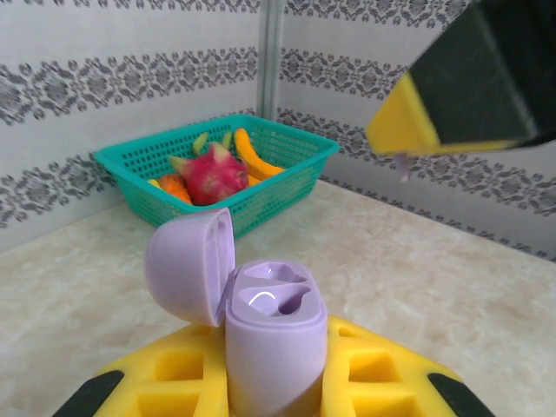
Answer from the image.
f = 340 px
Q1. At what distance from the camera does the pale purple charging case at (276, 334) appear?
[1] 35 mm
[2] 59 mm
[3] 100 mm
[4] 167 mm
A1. [2]

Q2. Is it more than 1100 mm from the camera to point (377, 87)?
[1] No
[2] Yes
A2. [1]

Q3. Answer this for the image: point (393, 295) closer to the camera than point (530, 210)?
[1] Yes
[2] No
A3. [1]

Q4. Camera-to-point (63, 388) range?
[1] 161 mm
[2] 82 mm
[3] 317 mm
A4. [3]

